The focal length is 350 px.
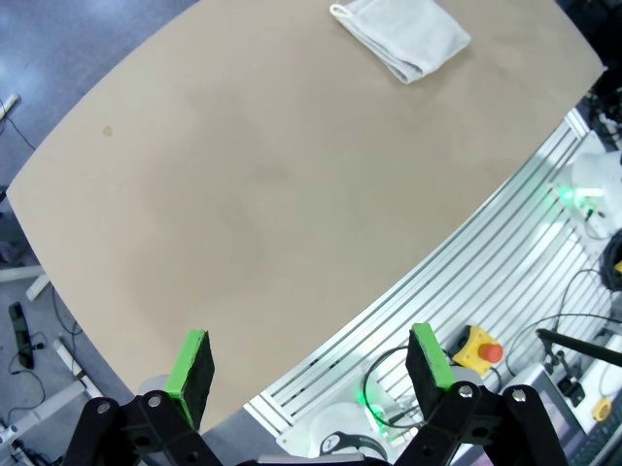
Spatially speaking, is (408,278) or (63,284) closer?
(63,284)

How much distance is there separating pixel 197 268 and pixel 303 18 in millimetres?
450

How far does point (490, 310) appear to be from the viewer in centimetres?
67.4

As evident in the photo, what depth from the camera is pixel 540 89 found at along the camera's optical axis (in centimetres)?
53.6

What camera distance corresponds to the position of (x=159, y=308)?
518mm

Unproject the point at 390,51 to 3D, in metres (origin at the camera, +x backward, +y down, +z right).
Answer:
(-0.524, -0.315, 0.134)

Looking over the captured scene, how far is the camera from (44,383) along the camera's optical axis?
4.496 feet

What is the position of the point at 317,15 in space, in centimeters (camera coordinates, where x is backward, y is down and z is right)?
(-52.2, -38.6, 1.3)

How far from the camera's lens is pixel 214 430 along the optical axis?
1.438m

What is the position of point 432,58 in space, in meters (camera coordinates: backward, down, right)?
(-0.526, -0.311, 0.211)

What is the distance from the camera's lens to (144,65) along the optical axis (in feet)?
1.689

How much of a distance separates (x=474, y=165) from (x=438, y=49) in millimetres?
217

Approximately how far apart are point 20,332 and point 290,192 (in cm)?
174.4

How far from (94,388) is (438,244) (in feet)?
5.362

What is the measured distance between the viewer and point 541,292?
2.230ft

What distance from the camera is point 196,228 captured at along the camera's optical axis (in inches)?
20.45

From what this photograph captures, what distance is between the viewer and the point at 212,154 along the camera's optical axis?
1.704ft

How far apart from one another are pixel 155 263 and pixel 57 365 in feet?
4.798

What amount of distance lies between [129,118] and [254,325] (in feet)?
1.303

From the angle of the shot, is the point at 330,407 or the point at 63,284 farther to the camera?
the point at 330,407

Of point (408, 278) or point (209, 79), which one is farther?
point (408, 278)
